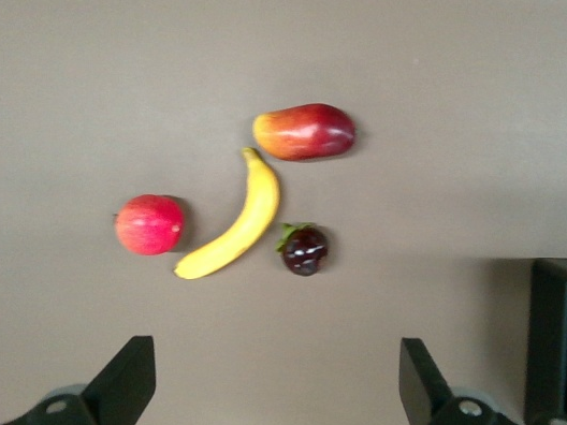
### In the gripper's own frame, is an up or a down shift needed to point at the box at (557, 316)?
down

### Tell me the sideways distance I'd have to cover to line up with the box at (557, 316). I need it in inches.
11.0 in right

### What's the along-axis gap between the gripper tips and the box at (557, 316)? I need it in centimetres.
26.8 cm

